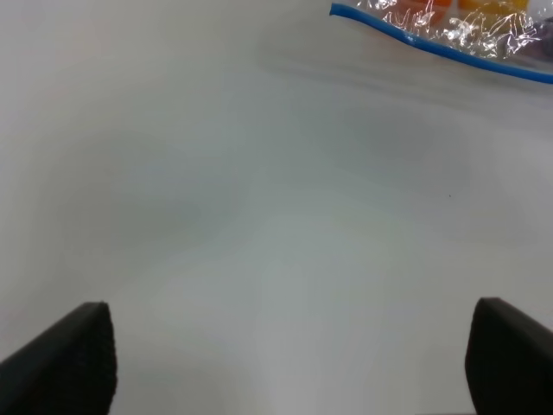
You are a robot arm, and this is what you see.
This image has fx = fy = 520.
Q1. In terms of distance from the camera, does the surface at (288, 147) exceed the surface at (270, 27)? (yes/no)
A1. No

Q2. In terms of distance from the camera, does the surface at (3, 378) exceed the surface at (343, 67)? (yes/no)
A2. No

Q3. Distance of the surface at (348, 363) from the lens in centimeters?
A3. 36.0 cm

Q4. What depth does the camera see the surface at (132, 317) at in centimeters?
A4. 37.0 cm

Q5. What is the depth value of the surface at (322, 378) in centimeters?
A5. 35.3 cm

